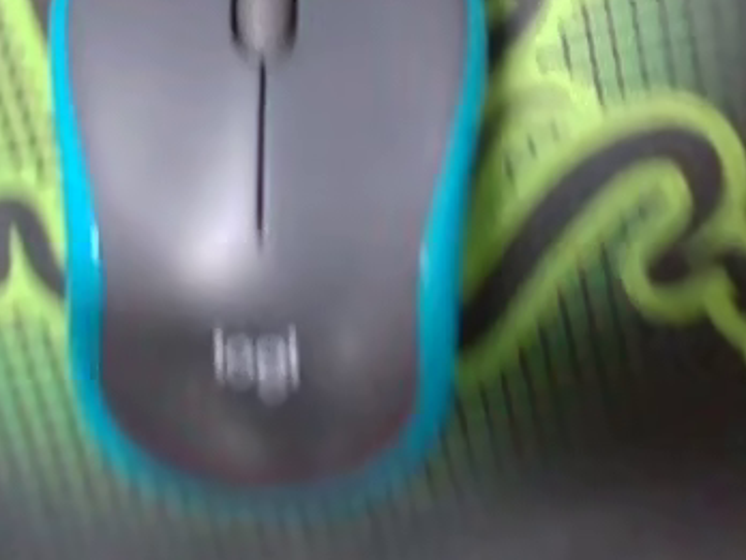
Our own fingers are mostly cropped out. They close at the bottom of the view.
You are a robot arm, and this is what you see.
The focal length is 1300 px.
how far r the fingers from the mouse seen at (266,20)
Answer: 0.068 meters.
